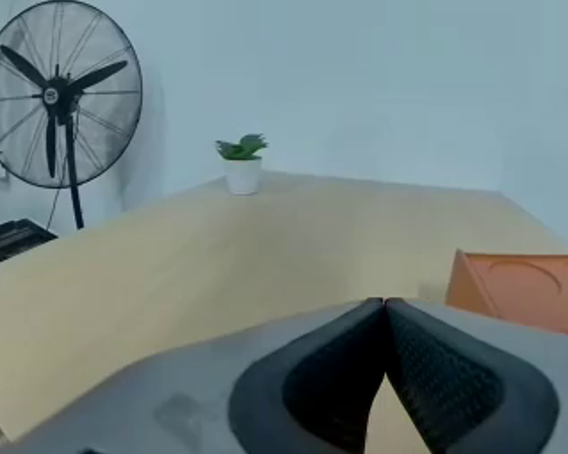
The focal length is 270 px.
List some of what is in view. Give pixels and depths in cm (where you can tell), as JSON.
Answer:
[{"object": "small potted plant", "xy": [243, 161], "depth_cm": 69.4}, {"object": "standing fan", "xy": [57, 97]}]

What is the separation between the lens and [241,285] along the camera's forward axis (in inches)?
14.69

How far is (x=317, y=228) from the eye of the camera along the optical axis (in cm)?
53.8

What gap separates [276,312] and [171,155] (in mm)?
1092

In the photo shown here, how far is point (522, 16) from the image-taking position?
490 millimetres

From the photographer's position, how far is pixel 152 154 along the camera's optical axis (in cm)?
124.9

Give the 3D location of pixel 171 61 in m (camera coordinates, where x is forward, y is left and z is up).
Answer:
(1.053, 0.524, 0.669)

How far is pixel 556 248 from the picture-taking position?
0.364 meters

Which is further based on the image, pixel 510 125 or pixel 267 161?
pixel 267 161

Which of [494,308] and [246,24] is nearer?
[494,308]

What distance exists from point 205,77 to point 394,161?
821mm

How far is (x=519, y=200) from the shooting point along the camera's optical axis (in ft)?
2.412

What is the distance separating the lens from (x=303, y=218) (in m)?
0.596

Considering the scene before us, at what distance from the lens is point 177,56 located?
1036mm

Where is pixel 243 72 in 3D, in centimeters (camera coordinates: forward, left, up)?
(95.5, 18.6, 57.4)

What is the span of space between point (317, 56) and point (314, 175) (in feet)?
1.437

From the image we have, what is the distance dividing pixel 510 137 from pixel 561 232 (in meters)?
0.472

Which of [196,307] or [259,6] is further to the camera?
[259,6]
